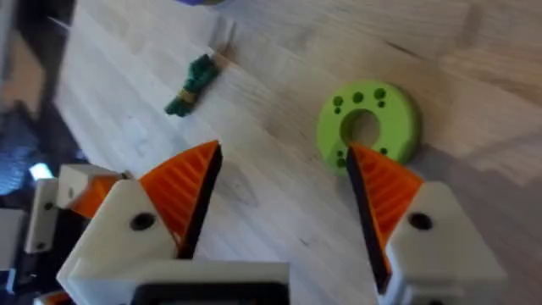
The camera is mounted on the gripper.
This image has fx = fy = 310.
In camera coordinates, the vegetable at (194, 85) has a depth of 0.427 m.
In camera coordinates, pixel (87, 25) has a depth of 0.738 m.
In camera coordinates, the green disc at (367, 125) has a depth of 0.290 m.
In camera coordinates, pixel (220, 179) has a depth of 0.421 m.
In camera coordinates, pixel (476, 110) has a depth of 0.238 m.
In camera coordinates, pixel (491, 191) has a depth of 0.233 m.
